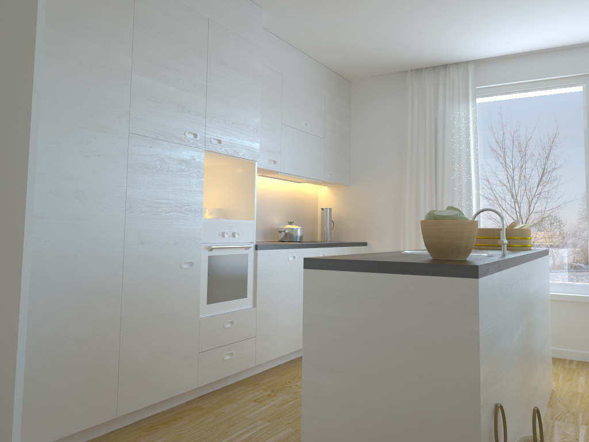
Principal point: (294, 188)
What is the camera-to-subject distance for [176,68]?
3.00 metres

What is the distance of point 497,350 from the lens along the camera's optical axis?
1734 mm

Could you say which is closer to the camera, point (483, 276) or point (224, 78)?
point (483, 276)

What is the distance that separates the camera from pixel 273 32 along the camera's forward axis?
426 centimetres

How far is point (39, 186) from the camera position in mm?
2245

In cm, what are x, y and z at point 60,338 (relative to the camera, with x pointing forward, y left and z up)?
(231, 106, -68)

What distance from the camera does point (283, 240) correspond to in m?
4.76

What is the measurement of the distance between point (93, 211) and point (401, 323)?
5.27 feet

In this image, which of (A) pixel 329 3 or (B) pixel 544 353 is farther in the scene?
(A) pixel 329 3

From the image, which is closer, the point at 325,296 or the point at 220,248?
the point at 325,296

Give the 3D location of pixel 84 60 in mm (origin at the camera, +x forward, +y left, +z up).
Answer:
(2462, 1014, 619)

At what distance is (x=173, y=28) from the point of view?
9.83 ft

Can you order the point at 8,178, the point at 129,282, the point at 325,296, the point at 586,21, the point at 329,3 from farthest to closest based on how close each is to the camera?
the point at 586,21 → the point at 329,3 → the point at 129,282 → the point at 325,296 → the point at 8,178

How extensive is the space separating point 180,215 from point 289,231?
186 centimetres

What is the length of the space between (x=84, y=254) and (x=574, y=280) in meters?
4.02

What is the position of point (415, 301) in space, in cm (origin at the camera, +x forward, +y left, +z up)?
(160, -38, -35)

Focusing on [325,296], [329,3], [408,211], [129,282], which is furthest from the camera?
[408,211]

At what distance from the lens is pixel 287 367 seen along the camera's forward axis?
12.9 feet

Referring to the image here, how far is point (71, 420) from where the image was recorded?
234cm

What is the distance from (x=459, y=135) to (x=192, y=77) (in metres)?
2.82

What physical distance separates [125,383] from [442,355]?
1764mm

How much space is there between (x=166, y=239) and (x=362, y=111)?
10.5ft

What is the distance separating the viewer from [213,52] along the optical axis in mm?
3296
